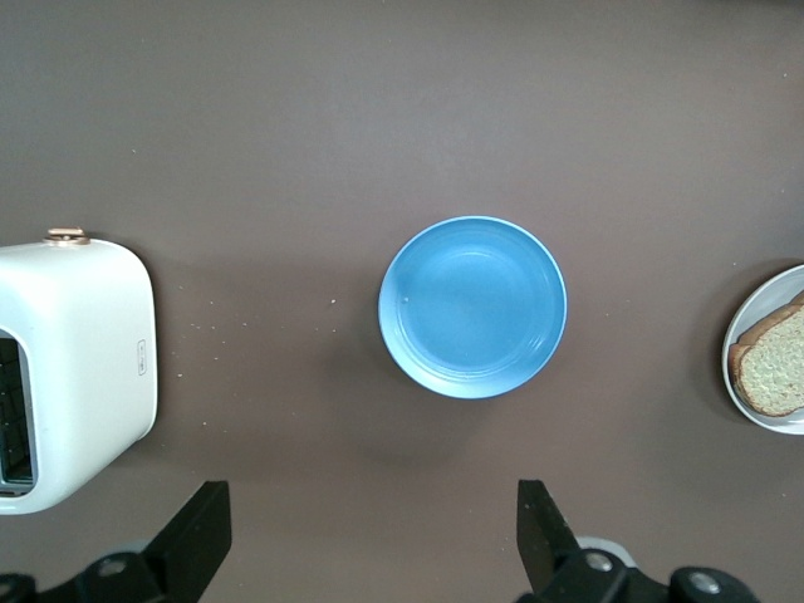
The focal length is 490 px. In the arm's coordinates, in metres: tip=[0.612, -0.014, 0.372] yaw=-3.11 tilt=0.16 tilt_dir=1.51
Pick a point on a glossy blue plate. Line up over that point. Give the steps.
Glossy blue plate: pixel (472, 305)
Where the gripper would land: (401, 281)
Offset right in the picture ~ 0.078 m
Offset up in the picture ~ -0.029 m
Picture right, in the arm's axes = (cos(yaw), sin(yaw)) = (cos(-3.11), sin(-3.11)) = (-1.000, -0.032)
Picture up, in the arm's axes = (-sin(yaw), cos(yaw)) = (0.032, -1.000)
Move = offset right * picture right + offset up * picture up = 0.078 * (-1.000, -0.032) + (-0.029) * (0.032, -1.000) = (-0.079, 0.027) m
Goal = tip + move = (0.612, -0.014) + (-0.079, 0.027) = (0.533, 0.013) m
Distance to move = sqrt((-0.079)**2 + 0.027**2) = 0.083 m
Lined up before moving (within 0.02 m)? 0.083 >= 0.02, so no
